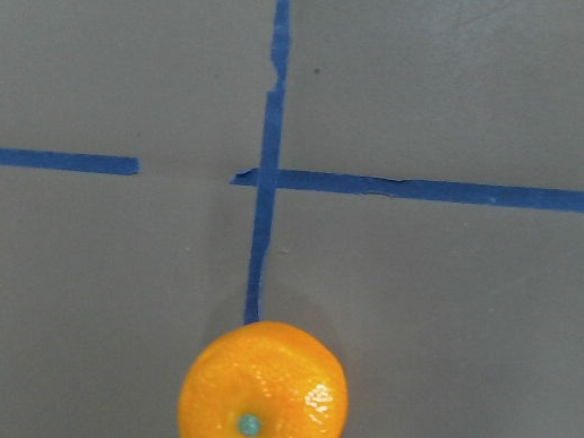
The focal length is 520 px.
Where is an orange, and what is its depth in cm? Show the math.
Location: (263, 398)
Edges: (179, 406), (346, 406)
Span in pixels = 346 - 179 = 167 px
True span ≈ 7.6 cm
Distance from the camera = focal length × true span / span in pixels = 520 × 7.6 / 167 = 23.7 cm
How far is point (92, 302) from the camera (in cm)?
28.7
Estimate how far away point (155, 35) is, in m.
0.289
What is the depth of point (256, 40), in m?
0.280
